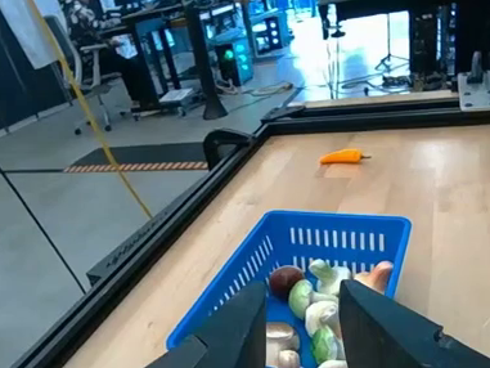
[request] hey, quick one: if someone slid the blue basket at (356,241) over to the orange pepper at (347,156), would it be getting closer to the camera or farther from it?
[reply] farther
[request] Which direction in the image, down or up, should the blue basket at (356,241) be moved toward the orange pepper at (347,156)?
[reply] up
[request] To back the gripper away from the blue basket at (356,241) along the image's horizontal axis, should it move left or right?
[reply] left
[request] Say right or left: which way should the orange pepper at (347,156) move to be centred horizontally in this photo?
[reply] left
